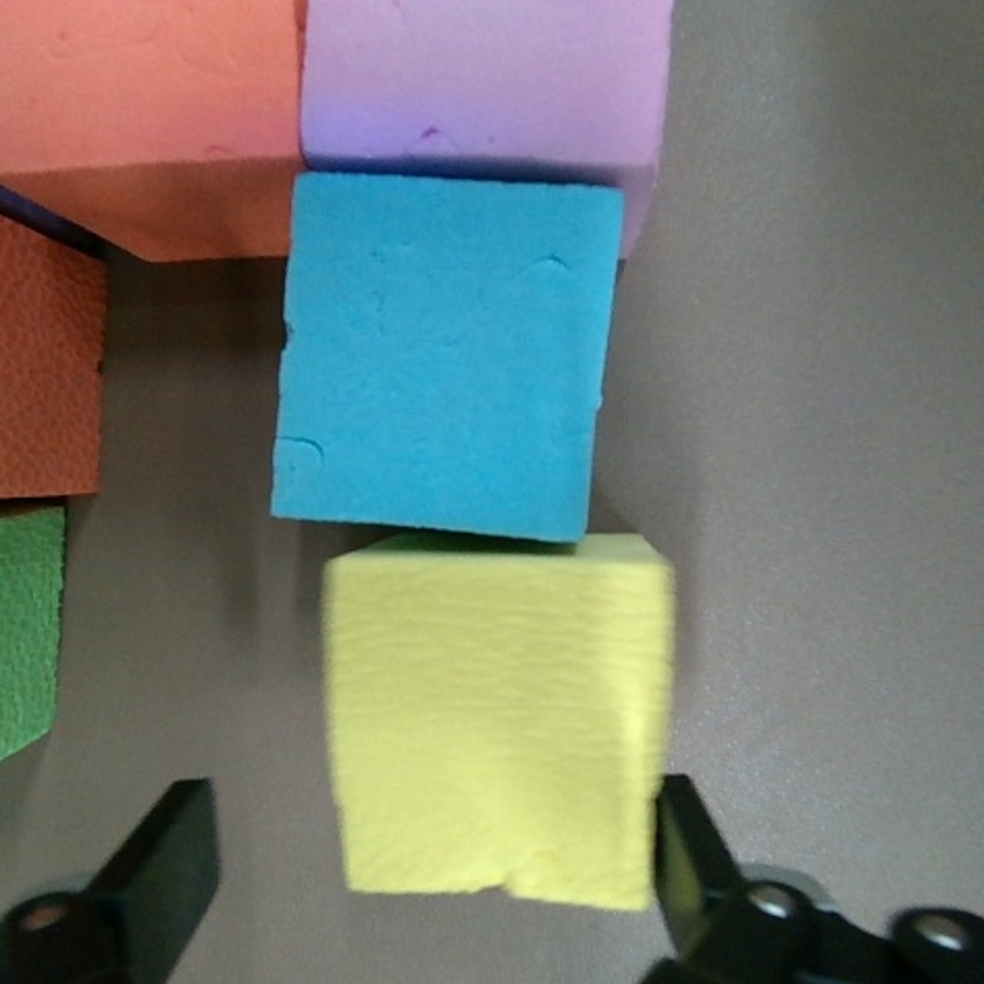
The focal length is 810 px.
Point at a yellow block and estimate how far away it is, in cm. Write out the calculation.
Location: (498, 670)
Opposite edges: (329, 721), (666, 721)
Size in pixels = 666 - 329 = 337 px
Real size ≈ 5.7 cm
Depth = focal length × real size / size in pixels = 810 × 5.7 / 337 = 13.7 cm
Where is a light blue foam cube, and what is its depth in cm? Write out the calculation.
Location: (448, 306)
Opposite edges: (430, 526), (460, 182)
Size in pixels = √((460 - 430)² + (526 - 182)²) = 345 px
Real size ≈ 6.0 cm
Depth = focal length × real size / size in pixels = 810 × 6.0 / 345 = 14.1 cm
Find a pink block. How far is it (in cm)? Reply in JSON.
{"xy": [142, 115], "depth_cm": 14.4}
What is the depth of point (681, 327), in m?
0.195
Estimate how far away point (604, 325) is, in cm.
13.8
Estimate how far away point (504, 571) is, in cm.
13.6
